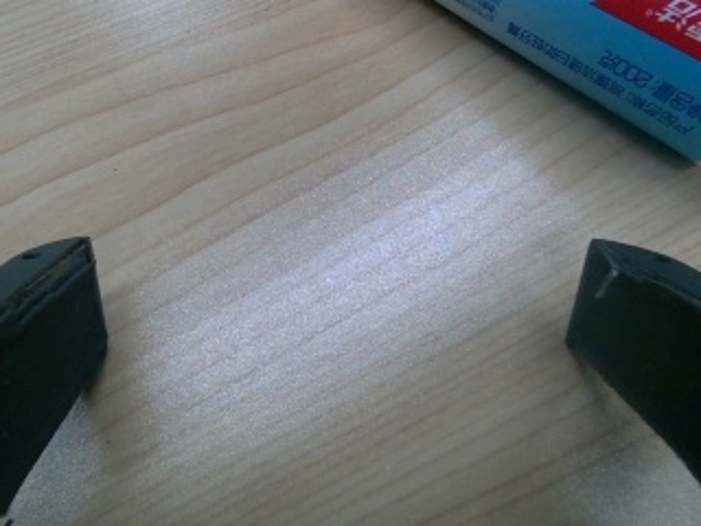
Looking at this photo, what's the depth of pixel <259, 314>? The camera is 9.8 centimeters from pixel <259, 314>.
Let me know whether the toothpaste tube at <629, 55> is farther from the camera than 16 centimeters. nope
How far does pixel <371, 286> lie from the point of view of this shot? The depth is 10.3 centimeters.
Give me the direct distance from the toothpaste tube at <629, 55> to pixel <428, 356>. Roughly 7.7 centimeters.
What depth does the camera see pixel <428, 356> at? The camera is 9.9 centimeters from pixel <428, 356>.
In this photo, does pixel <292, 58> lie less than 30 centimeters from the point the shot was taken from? yep
